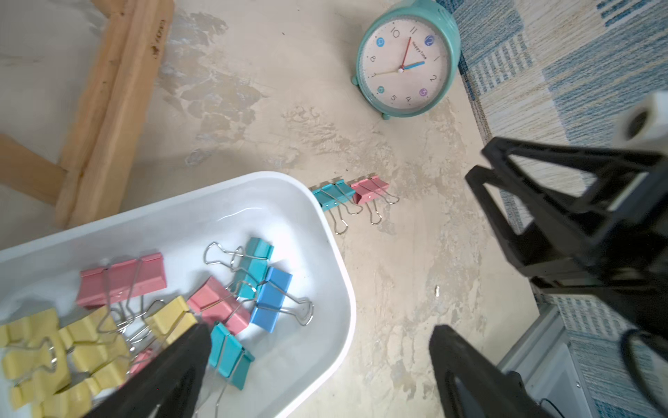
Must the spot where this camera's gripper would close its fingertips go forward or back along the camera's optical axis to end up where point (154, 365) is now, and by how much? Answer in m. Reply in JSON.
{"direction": "back", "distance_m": 0.026}

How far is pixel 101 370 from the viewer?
16.0cm

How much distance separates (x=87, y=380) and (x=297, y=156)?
24.1 cm

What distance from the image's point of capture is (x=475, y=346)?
1.165ft

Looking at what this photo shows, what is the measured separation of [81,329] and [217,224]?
0.110 m

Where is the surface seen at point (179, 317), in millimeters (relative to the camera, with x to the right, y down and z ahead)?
(-115, 86, 188)

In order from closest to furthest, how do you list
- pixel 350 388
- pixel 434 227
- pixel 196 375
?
pixel 196 375, pixel 350 388, pixel 434 227

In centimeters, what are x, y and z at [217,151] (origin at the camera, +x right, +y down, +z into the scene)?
(-10.7, -4.9, 23.6)

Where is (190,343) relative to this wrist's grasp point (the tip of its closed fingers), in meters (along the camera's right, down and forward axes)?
(-0.045, -0.005, -0.015)

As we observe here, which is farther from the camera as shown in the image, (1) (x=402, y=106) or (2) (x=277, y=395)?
(1) (x=402, y=106)

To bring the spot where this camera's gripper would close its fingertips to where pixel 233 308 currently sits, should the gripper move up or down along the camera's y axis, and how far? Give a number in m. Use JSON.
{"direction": "down", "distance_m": 0.035}

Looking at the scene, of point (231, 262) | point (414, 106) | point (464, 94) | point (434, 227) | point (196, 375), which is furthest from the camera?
point (464, 94)

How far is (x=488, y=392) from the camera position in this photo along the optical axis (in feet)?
0.234

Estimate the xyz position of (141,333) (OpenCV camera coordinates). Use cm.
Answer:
(-14.2, 9.6, 18.3)

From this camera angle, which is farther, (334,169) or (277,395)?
(334,169)

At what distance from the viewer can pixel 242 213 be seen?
0.776ft

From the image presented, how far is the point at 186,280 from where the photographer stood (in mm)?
204

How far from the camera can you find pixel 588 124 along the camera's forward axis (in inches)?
15.75

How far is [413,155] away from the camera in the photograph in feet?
1.216

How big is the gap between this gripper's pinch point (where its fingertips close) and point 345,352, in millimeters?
115

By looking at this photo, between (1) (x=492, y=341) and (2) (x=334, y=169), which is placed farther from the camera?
(1) (x=492, y=341)

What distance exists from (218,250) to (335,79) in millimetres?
256

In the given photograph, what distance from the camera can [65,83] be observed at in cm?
19.1

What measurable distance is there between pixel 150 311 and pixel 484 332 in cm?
45.0

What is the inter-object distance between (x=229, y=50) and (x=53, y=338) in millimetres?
278

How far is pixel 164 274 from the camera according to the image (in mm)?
191

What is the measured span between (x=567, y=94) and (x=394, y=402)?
1.792 ft
